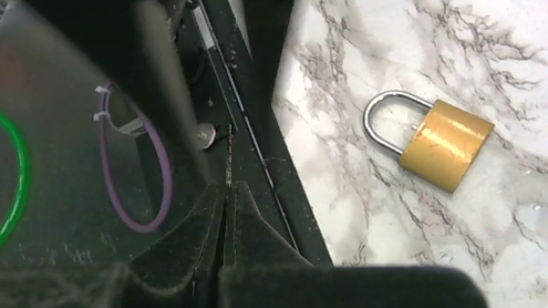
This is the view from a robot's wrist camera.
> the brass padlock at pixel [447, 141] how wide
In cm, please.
6.5 cm
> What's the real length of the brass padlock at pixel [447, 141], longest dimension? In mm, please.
100 mm
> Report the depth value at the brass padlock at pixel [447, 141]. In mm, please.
355 mm
